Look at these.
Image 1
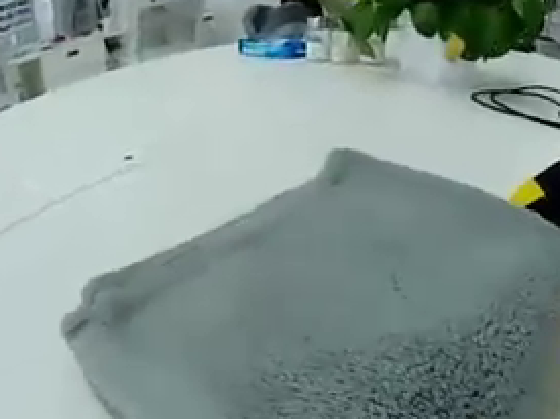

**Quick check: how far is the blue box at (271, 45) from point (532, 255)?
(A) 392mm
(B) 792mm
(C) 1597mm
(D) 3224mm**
B

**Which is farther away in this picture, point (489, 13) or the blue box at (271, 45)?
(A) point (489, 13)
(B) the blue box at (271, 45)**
B

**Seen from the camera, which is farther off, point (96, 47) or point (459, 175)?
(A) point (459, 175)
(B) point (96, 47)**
B

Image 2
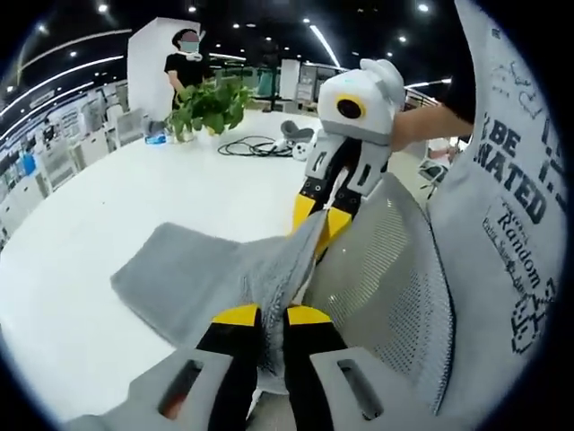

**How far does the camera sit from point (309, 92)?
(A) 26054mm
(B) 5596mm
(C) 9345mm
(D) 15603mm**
B

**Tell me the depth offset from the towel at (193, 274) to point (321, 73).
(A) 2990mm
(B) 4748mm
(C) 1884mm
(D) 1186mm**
B

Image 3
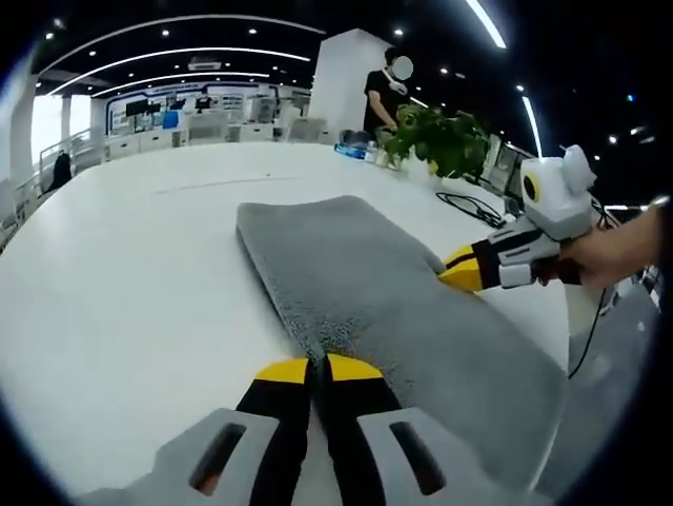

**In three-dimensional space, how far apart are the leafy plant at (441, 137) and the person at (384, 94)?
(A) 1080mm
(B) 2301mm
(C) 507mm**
A

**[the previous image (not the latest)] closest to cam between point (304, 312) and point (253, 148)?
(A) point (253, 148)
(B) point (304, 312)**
B

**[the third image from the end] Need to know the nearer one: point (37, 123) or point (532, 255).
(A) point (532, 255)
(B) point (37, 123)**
A

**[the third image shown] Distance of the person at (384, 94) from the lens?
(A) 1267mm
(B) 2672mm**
A

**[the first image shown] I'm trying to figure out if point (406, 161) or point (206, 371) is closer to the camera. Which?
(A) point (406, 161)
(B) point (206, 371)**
B

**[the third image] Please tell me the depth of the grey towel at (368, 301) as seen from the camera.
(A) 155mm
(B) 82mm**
A

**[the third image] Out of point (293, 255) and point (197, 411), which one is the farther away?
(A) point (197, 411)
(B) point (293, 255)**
B

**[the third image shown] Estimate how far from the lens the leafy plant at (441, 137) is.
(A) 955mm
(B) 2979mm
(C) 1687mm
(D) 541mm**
D

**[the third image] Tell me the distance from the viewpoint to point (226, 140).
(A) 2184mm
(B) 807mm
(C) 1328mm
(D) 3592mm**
A

